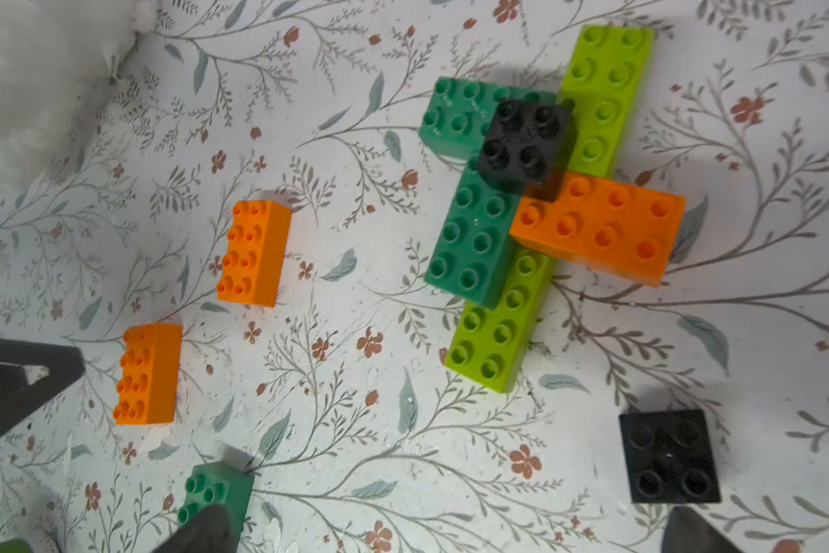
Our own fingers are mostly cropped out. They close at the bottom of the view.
Question: How far is the loose black brick at <668, 457> from my fingertips, in mm? No need to be exact.
Answer: Approx. 117 millimetres.

